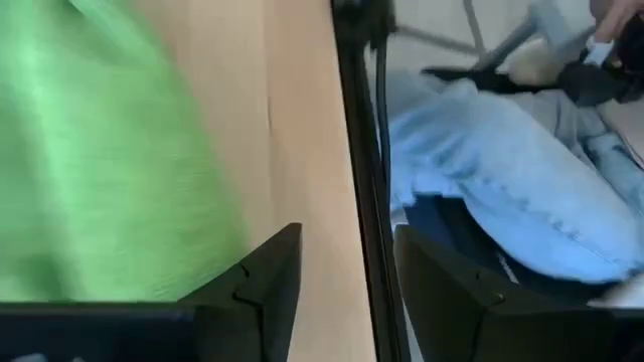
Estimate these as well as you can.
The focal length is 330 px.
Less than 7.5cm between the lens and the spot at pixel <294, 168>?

no

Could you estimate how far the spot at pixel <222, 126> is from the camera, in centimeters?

I'd say 17.4cm.

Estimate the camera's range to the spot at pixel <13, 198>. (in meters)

That's 0.126m.

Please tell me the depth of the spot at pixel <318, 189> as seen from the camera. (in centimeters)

I'd say 19.0cm.

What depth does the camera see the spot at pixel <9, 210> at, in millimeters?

Roughly 124mm.

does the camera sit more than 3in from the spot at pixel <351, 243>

yes

